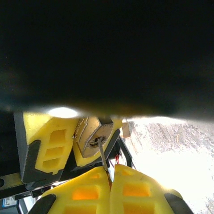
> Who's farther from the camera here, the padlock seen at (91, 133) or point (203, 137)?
point (203, 137)
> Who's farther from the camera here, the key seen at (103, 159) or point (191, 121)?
point (191, 121)
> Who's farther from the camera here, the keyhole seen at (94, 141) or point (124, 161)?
point (124, 161)
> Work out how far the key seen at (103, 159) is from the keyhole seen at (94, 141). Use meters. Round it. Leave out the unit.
0.01
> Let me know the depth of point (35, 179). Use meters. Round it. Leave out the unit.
0.11
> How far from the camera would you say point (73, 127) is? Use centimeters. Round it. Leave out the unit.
9
